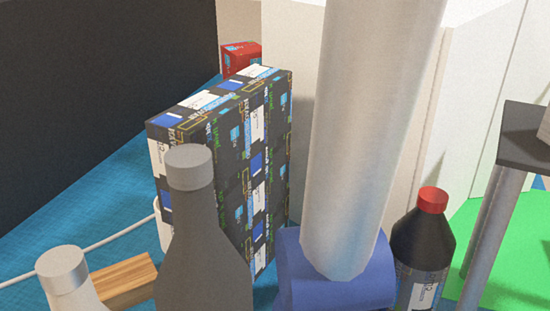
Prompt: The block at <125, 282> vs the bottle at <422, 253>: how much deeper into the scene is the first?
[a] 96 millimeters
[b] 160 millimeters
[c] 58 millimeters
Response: [a]

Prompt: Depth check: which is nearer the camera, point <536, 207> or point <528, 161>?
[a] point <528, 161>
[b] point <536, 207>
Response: [a]

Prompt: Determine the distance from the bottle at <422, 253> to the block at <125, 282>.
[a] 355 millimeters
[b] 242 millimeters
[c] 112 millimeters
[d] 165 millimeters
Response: [a]

